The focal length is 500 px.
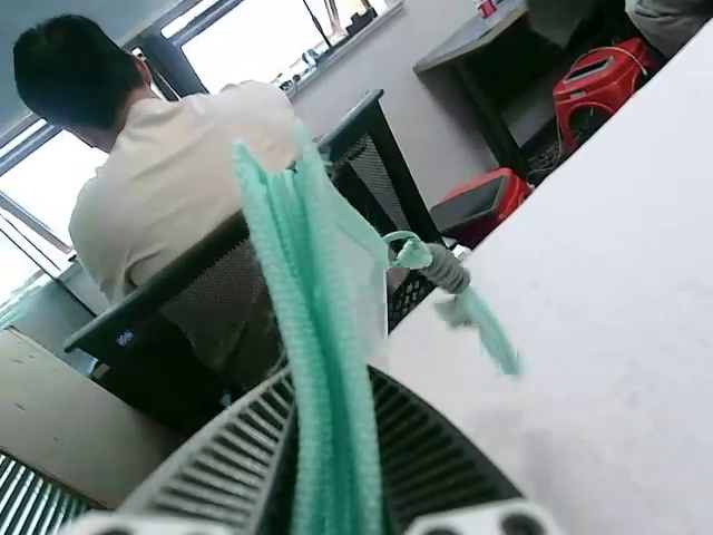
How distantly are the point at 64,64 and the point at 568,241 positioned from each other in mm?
788

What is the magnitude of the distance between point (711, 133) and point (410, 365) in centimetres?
30.1

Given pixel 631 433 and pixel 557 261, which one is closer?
pixel 631 433

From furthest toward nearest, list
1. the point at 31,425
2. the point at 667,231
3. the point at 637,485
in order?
the point at 31,425, the point at 667,231, the point at 637,485

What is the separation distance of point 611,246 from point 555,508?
19.7 cm

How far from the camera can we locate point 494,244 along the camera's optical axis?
49.2 centimetres

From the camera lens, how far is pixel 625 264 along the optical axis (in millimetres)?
351

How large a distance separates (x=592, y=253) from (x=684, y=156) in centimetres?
10.6

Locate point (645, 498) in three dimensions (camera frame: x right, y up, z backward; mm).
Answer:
(135, -111, -236)

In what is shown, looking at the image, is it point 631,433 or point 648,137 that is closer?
point 631,433

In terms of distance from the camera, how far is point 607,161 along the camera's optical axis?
1.507 feet

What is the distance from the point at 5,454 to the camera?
0.947 m

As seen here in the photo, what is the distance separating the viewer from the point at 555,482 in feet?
0.902

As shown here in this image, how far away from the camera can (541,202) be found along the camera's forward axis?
1.596 feet

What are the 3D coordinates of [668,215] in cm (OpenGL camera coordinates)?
(22.0, 3.3, -35.6)

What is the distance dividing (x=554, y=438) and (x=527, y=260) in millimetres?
177

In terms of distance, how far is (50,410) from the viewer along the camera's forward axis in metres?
1.114

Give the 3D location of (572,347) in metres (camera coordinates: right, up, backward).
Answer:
(0.142, -0.056, -0.332)

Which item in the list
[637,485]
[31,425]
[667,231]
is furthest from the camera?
[31,425]

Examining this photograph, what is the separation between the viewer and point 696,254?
315mm

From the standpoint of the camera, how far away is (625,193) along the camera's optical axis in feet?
1.341

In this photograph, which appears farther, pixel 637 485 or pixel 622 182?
pixel 622 182

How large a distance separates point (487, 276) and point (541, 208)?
0.087 meters
